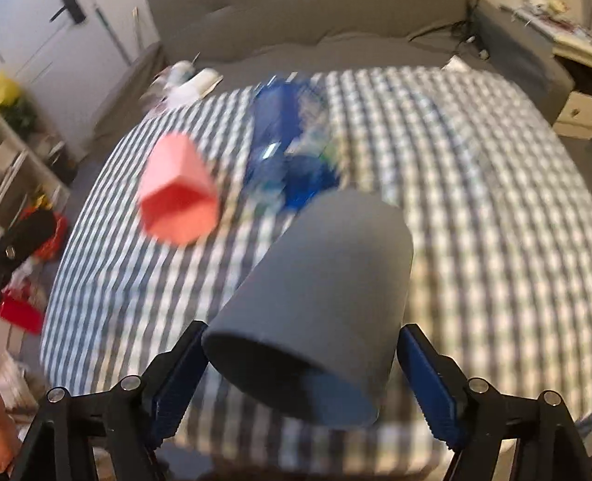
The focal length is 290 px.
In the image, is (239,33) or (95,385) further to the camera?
(239,33)

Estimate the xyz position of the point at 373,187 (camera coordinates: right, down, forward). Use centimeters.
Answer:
(6.0, -4.1, 21.4)

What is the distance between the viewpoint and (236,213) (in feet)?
0.77

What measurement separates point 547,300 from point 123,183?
17.37 inches

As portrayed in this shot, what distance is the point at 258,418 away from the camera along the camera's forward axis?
148mm

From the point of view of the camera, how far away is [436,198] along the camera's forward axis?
0.20 m

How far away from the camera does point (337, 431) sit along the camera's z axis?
133 millimetres

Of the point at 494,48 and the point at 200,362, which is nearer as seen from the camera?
the point at 200,362

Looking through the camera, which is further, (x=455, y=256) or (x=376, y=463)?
(x=455, y=256)

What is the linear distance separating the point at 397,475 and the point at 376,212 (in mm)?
147

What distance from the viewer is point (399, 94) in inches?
10.50

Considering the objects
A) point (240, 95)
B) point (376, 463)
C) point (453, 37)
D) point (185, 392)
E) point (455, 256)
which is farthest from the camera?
point (453, 37)

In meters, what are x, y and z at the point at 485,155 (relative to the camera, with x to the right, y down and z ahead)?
(0.166, -0.076, 0.205)

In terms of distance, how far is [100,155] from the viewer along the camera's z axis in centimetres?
72.9

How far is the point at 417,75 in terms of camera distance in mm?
279

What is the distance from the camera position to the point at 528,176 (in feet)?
0.61

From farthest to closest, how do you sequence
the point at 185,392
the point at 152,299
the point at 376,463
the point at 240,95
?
the point at 240,95
the point at 152,299
the point at 376,463
the point at 185,392

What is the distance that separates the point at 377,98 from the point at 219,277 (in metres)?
0.24

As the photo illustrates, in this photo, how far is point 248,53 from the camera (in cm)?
90.0

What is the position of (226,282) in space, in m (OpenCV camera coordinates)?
(-0.050, 0.030, 0.202)

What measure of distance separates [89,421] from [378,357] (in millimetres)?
91

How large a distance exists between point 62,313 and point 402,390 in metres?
0.33

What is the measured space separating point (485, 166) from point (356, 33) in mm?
899
